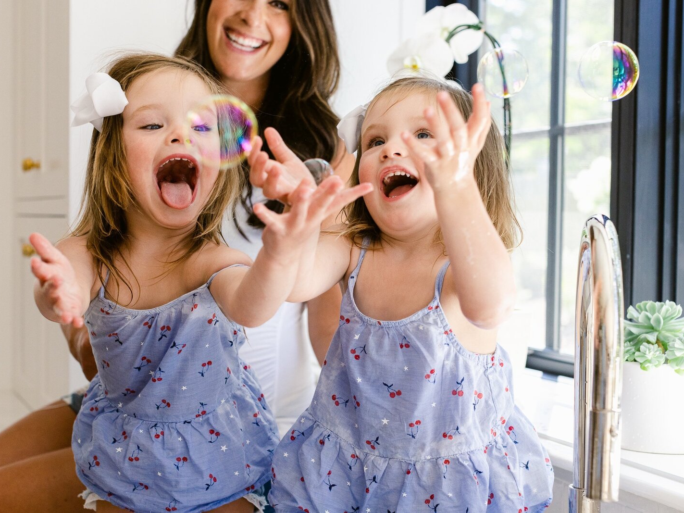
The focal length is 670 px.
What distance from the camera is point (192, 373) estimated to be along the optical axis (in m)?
0.82

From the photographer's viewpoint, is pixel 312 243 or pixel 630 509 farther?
pixel 630 509

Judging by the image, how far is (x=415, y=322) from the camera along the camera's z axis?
74 centimetres

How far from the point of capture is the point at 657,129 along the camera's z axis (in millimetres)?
1185

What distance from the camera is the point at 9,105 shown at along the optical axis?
81.1 inches

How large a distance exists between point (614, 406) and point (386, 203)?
11.9 inches

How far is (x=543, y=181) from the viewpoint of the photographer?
153 centimetres

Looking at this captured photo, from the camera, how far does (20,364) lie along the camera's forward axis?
6.71 ft

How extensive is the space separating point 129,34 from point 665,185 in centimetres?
109

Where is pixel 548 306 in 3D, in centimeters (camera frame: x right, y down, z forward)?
(47, 11, 154)

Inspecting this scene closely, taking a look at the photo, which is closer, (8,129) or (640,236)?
(640,236)

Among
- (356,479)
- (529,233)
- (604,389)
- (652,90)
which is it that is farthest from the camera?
(529,233)

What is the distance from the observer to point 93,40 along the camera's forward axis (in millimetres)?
1407

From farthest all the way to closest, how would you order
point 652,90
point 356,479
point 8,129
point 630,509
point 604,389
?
point 8,129 → point 652,90 → point 630,509 → point 356,479 → point 604,389

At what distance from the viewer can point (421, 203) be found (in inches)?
29.0

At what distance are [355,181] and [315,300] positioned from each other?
25 cm

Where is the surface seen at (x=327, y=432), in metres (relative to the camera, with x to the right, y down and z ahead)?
(-0.02, 0.20, 0.78)

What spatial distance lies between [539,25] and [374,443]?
3.72ft

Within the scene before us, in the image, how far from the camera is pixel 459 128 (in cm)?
56

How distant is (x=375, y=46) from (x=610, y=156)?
1.99 feet

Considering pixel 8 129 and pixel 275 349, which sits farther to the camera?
pixel 8 129

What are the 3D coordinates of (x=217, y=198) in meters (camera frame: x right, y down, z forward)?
(-0.16, -0.08, 0.88)

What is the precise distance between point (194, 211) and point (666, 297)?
852 mm
